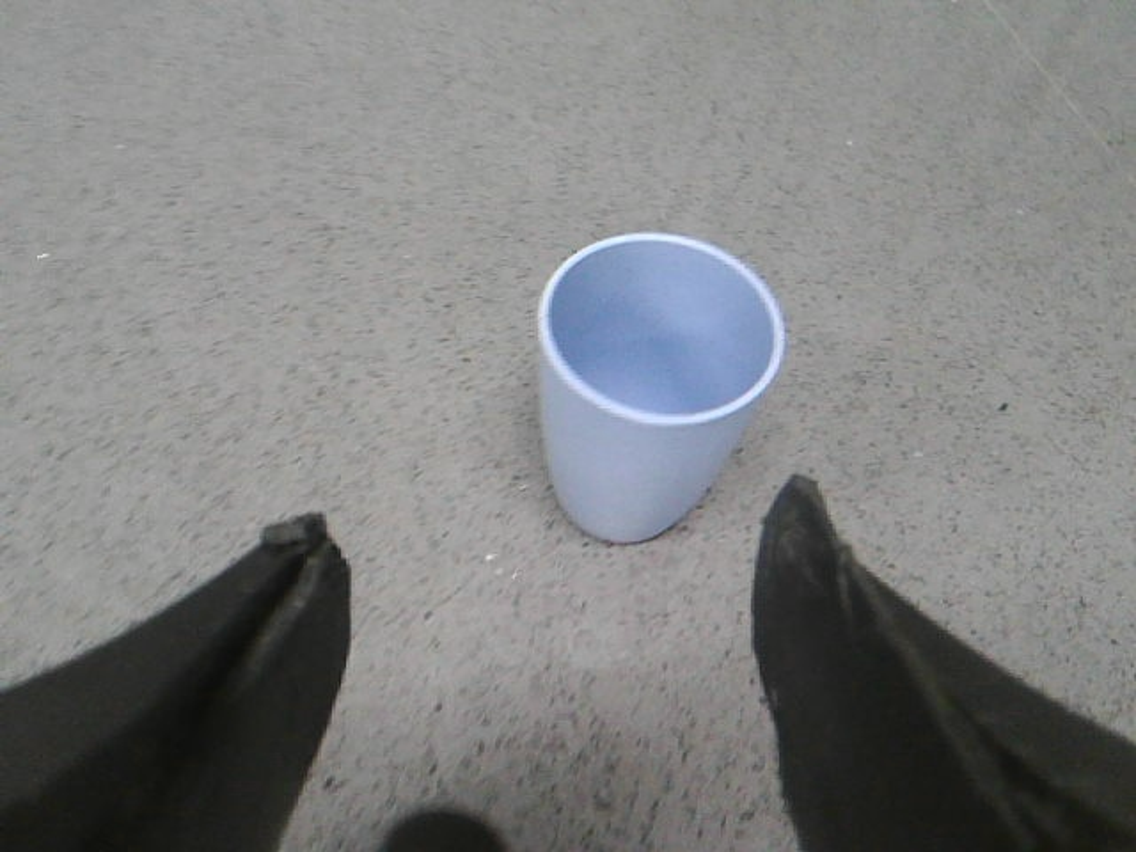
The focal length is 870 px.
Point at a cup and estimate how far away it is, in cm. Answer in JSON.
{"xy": [661, 332], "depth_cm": 32.9}
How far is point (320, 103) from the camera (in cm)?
50.4
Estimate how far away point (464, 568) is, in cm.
33.5
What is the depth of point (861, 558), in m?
0.349
